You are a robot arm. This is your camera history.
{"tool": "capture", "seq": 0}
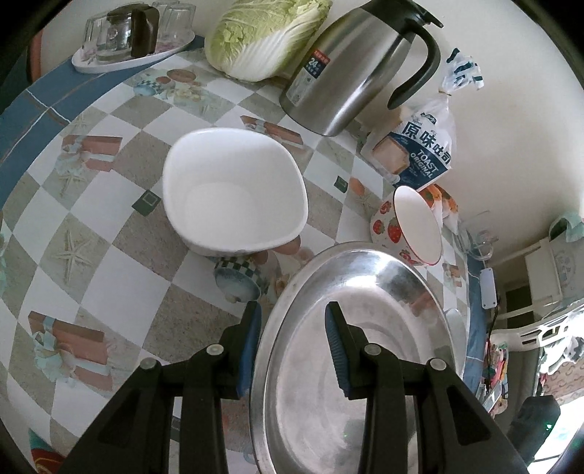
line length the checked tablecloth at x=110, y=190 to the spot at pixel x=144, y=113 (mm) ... 118
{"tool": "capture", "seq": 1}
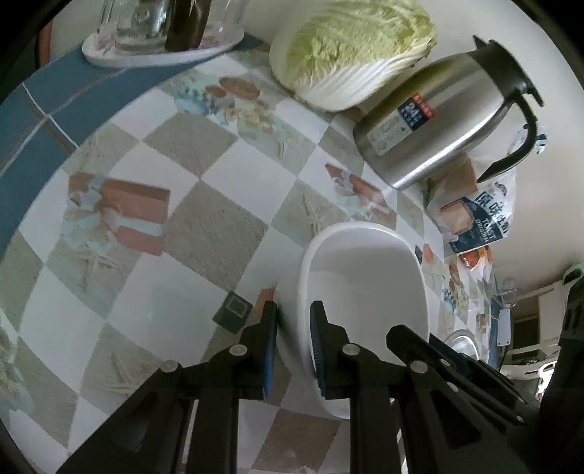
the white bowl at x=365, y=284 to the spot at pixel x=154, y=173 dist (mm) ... 189
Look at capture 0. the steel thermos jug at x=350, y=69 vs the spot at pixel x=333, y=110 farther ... spot at pixel x=333, y=110
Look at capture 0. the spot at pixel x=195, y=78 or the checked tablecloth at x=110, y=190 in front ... checked tablecloth at x=110, y=190
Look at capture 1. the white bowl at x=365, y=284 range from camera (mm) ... 175
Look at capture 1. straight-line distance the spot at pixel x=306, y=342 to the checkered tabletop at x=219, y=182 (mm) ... 134
